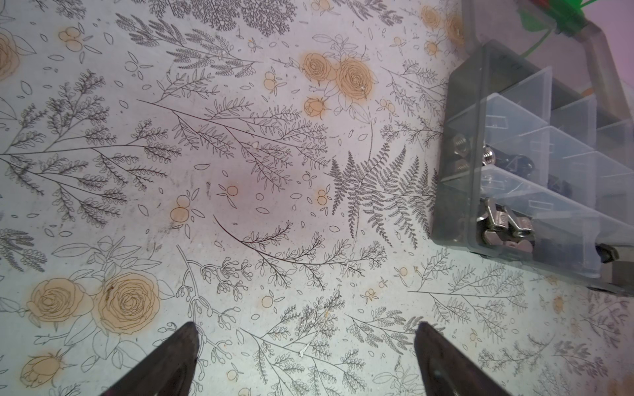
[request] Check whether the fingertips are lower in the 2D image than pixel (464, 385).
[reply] No.
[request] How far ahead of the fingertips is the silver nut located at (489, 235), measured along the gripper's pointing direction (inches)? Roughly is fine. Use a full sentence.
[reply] Along where the gripper points, the separation between its tips and the silver nut located at (489, 235) is 6 inches.
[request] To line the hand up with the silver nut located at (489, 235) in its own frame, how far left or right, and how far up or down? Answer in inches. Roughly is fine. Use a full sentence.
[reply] The in-plane displacement from the gripper axis to the silver nut located at (489, 235) amounts to 8 inches to the right and 2 inches down.
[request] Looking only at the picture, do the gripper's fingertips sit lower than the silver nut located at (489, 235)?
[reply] Yes.
